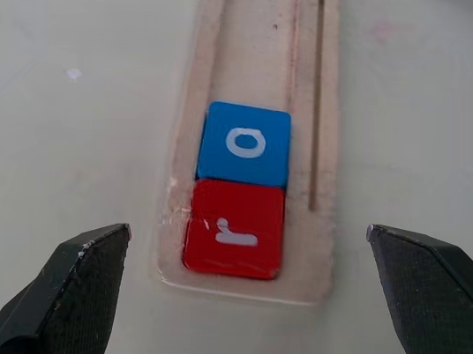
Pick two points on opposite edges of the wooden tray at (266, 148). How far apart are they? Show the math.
True size ≈ 6.1 cm
Endpoints: (173, 145), (337, 152)
Apparent size = √((337 - 173)² + (152 - 145)²) = 164 px
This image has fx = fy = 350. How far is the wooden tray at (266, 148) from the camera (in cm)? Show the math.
Distance from the camera = focal length × true size / apparent size = 350 × 6.1 / 164 = 13.0 cm
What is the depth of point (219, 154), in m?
0.125
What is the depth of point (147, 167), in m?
0.125
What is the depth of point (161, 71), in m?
0.140
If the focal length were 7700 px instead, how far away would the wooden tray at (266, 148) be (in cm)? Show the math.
Distance from the camera = focal length × true size / apparent size = 7700 × 6.1 / 164 = 286.4 cm
